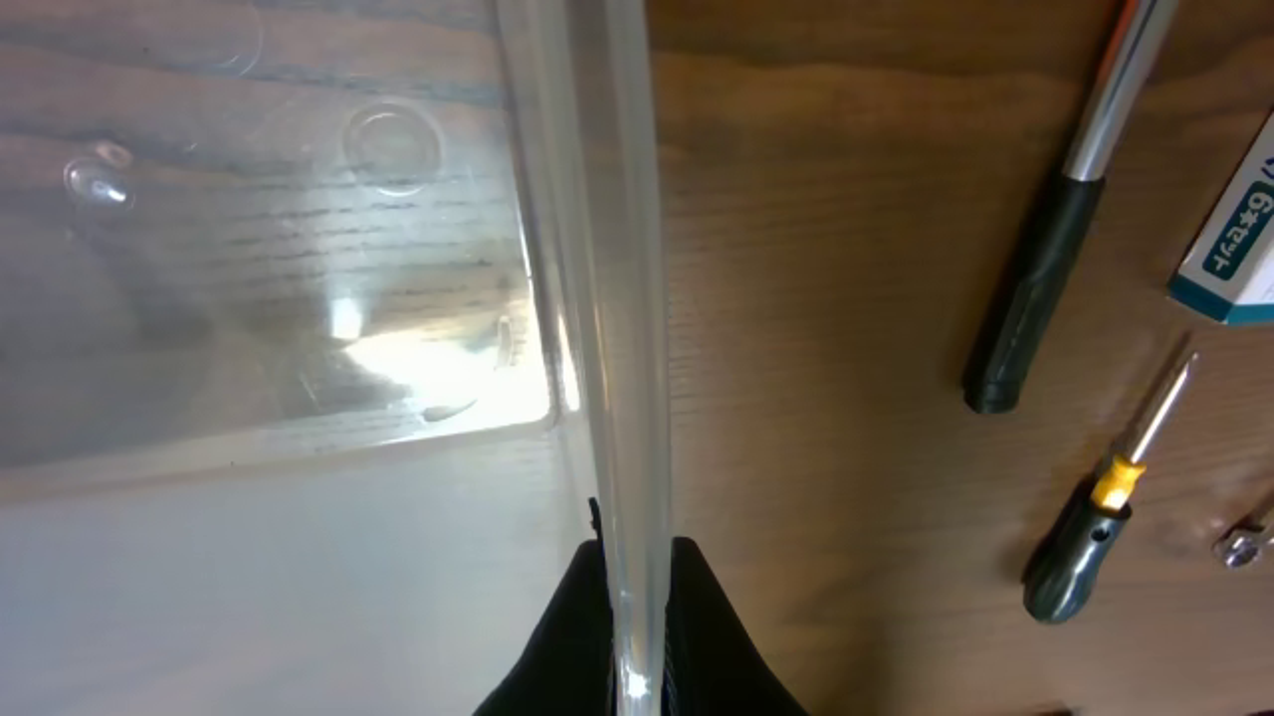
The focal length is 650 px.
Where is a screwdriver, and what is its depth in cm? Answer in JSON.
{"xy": [1028, 295], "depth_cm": 18.5}
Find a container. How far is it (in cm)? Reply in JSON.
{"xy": [333, 380], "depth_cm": 17.6}
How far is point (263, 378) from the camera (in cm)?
17.2
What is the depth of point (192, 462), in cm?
18.5
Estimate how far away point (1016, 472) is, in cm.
25.3
